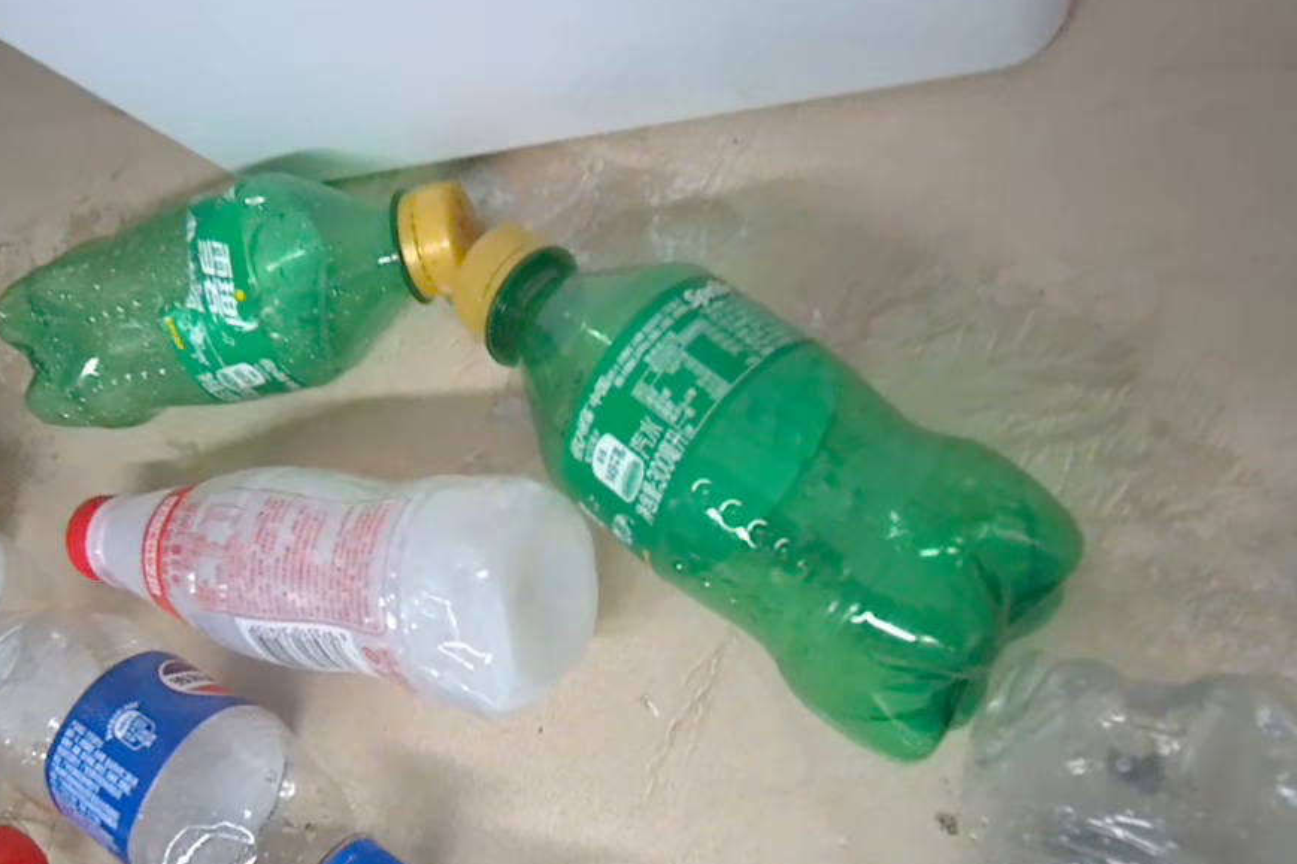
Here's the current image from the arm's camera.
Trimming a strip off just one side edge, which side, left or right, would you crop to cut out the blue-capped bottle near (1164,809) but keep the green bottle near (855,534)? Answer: right
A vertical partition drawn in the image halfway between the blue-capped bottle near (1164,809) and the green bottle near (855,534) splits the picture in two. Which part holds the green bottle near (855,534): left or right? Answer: left
